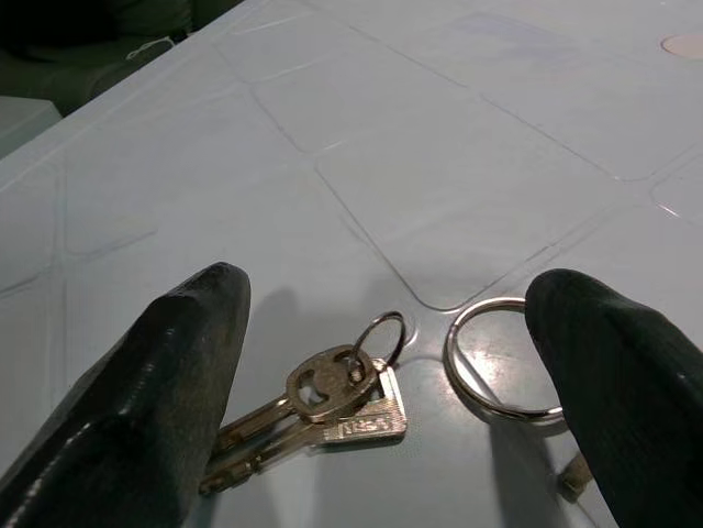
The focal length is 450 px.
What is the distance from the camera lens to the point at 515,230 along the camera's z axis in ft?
0.514

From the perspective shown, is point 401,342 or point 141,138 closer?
point 401,342

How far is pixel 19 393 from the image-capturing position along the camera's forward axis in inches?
4.89

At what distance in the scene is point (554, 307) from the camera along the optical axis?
0.306 ft

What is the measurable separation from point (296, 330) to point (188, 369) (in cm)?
6.6

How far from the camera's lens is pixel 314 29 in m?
0.344

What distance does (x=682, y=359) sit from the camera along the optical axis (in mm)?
63

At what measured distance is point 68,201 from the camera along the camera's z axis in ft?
0.638

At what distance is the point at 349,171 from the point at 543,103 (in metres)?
0.109

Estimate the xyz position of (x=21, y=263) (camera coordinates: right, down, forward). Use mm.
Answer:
(-124, 1, 166)

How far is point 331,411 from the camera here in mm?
108

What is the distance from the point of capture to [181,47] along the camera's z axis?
1.122ft

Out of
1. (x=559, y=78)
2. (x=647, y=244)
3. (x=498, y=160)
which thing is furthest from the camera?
(x=559, y=78)

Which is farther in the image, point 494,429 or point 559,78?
point 559,78

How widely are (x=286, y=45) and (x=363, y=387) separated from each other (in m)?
0.286

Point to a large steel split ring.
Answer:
[499,358]

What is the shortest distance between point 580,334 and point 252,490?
7.7 cm

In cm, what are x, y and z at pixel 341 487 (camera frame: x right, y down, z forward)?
(-0.3, 5.1, 10.0)
